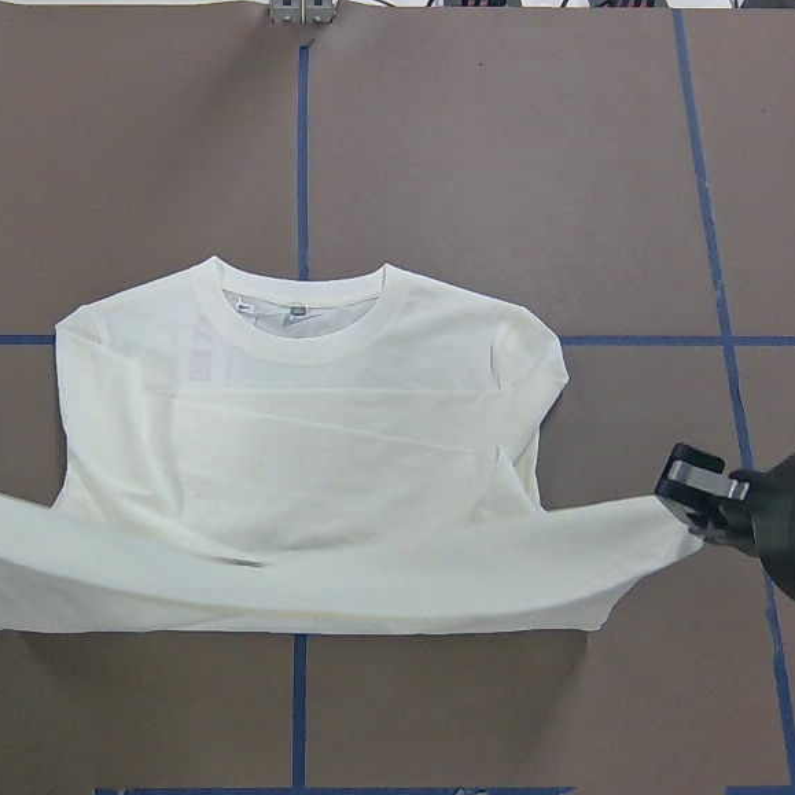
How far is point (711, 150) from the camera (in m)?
0.98
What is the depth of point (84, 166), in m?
0.97
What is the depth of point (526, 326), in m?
0.90
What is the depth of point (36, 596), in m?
0.70
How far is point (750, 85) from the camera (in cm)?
100.9
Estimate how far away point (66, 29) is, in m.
1.03
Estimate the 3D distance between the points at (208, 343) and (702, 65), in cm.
61.1
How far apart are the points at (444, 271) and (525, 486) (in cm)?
23.7
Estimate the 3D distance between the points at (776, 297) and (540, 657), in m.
0.43
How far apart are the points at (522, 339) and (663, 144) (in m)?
0.28
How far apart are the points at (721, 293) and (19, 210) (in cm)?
68.7
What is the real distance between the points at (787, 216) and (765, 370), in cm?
17.1
